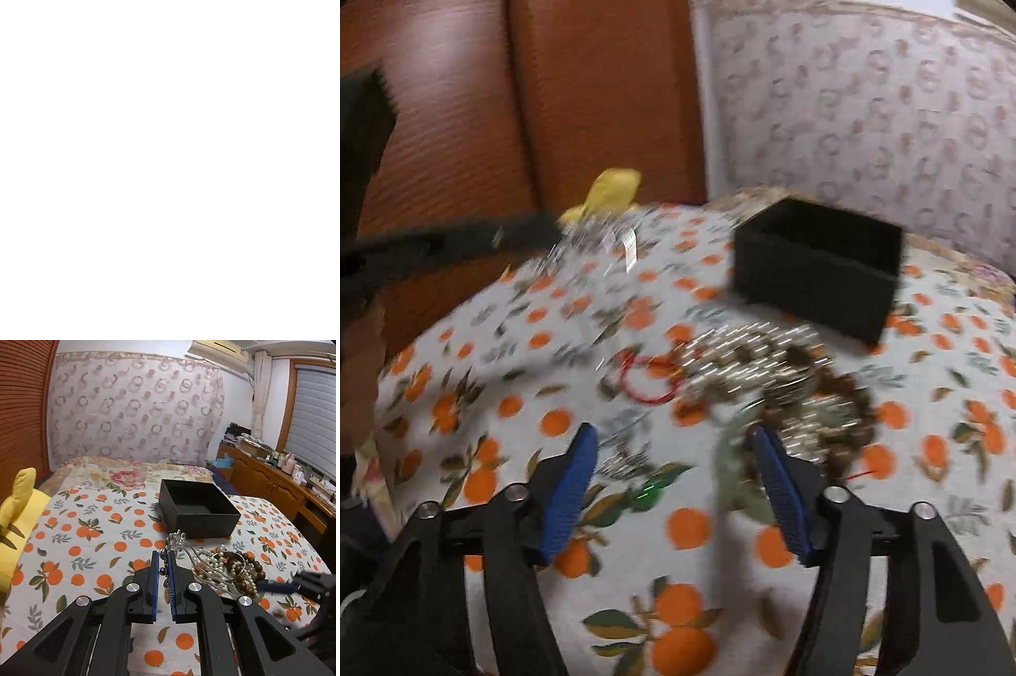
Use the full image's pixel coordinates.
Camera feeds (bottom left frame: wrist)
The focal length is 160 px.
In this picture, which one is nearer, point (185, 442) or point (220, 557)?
point (220, 557)

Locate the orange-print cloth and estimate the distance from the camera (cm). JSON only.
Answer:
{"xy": [85, 547], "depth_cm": 22.5}

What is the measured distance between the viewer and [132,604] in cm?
6.9

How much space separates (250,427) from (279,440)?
23.94 inches

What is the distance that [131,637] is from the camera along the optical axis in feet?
0.432

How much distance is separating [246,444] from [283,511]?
936 millimetres

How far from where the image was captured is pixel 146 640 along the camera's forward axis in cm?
13.2

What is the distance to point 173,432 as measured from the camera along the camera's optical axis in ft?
6.547

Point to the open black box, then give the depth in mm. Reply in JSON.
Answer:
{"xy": [198, 508], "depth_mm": 376}

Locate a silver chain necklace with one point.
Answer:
[177,540]

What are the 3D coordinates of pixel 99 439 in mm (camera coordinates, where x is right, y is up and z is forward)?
(-857, 880, 1796)

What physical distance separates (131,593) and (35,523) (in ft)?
1.636

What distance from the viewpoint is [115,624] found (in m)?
0.051

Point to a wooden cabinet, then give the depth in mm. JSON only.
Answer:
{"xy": [282, 491], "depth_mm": 1260}

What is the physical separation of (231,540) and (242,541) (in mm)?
26

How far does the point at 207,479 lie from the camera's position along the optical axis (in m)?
1.363

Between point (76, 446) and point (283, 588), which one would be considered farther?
point (76, 446)

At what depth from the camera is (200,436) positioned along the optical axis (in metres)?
2.070

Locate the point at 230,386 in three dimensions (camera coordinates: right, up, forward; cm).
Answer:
(91.6, 176.5, 172.9)

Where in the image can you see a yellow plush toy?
[9, 520]

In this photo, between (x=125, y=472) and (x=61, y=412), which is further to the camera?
(x=61, y=412)

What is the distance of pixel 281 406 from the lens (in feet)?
4.624
